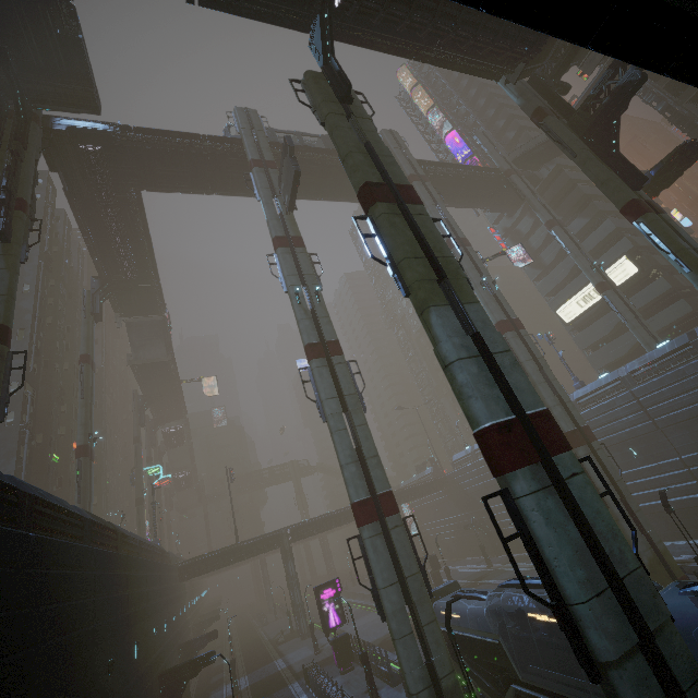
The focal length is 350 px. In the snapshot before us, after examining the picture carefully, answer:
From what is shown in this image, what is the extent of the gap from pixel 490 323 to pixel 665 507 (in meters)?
18.3

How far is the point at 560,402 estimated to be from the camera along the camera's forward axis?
24000 millimetres

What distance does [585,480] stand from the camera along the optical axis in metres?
8.15

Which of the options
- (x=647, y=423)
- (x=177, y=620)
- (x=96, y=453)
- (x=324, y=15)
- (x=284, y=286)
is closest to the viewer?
(x=324, y=15)

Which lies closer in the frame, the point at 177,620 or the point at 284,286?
the point at 284,286

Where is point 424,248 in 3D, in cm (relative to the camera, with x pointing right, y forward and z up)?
(240, 1104, 319)

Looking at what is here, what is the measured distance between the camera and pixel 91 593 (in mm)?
13883

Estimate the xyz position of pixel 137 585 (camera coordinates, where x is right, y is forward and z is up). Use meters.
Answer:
(-12.91, 21.34, -14.44)

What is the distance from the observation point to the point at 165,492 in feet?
257

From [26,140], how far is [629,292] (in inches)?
2250

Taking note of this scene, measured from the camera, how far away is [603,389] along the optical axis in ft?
109

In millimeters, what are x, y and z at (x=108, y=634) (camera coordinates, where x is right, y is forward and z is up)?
(-10422, 15125, -12360)

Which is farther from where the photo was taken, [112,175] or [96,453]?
[96,453]

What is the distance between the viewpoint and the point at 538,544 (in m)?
7.29

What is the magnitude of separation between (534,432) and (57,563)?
592 inches

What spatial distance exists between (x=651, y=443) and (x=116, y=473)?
79.8 meters

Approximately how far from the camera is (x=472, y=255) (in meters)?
30.4

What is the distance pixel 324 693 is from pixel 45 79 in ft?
144

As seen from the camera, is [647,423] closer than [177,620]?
Yes

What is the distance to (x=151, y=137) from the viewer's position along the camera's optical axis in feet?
94.5

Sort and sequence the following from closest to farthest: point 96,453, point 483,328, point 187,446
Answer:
point 483,328
point 96,453
point 187,446

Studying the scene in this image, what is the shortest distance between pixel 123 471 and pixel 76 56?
70043mm

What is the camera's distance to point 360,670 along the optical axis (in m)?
26.4
